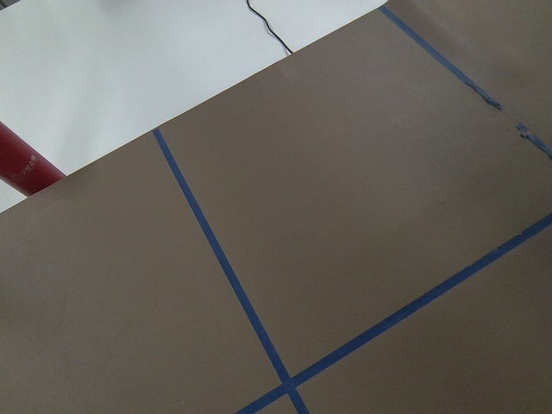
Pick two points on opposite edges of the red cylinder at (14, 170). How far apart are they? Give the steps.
Real size: about 6.1 cm
Edges: (5, 182), (33, 148)
Size in pixels = sqrt((33 - 5)^2 + (182 - 148)^2) = 44 px
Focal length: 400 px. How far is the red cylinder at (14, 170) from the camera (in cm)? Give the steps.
Distance = focal length * real size / size in pixels = 400 * 6.1 / 44 = 55.5 cm
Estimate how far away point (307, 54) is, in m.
0.61
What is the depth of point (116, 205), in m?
0.54
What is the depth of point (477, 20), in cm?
58.9
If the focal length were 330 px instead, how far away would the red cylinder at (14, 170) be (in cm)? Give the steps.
Distance = focal length * real size / size in pixels = 330 * 6.1 / 44 = 45.7 cm
